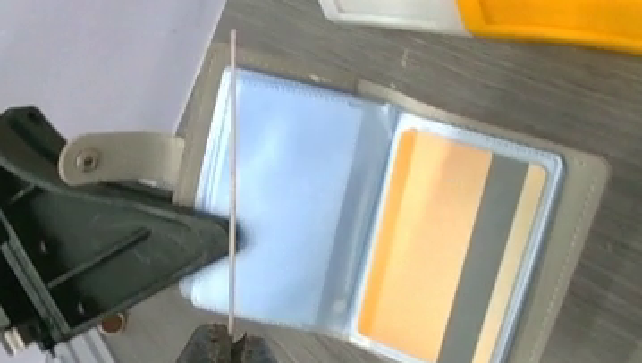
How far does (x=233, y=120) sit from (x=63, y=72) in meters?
0.445

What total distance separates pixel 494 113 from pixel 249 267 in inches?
6.64

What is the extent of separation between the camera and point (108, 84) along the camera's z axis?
0.716 m

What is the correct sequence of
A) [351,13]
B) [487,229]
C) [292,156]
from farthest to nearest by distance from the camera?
[351,13] → [292,156] → [487,229]

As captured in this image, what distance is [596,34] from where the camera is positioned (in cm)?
33.4

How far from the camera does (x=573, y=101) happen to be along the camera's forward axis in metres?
0.375

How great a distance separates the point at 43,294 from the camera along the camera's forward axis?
0.304 m

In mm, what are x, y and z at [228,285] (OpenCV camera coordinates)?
(-38, 42, 308)

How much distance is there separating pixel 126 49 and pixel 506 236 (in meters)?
0.525

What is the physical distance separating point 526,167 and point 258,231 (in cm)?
10.5

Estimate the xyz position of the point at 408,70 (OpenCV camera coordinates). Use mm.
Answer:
(50, -64, 468)

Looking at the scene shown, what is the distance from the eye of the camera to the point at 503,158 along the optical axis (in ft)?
0.872

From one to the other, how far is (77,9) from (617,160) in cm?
49.2

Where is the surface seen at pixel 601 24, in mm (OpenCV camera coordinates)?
(111, -62, 329)

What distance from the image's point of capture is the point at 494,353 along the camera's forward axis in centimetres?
27.3

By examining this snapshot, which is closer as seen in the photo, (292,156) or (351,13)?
(292,156)

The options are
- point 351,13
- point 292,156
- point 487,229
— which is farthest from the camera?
point 351,13

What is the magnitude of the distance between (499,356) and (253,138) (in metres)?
0.121

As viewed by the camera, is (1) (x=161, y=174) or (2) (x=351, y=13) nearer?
(1) (x=161, y=174)

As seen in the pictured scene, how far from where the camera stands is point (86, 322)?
306 mm

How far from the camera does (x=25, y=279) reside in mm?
304

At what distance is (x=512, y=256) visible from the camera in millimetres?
266
